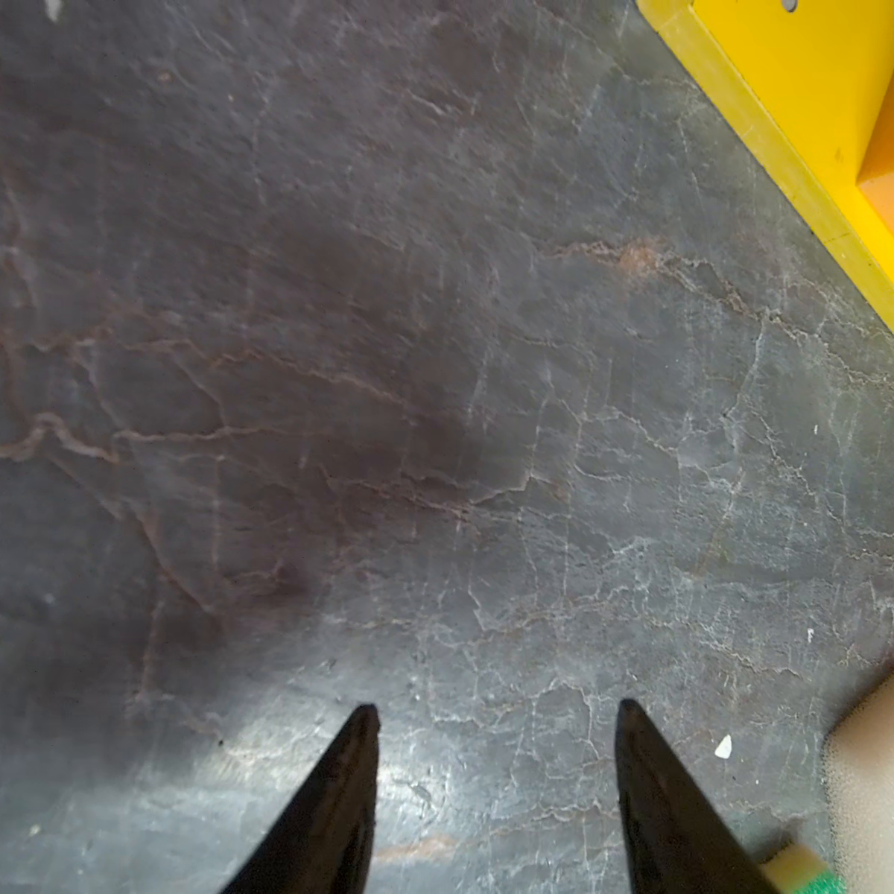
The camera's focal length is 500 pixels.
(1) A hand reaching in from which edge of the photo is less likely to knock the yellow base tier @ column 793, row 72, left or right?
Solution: left
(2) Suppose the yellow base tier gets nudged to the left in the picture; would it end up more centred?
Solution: yes
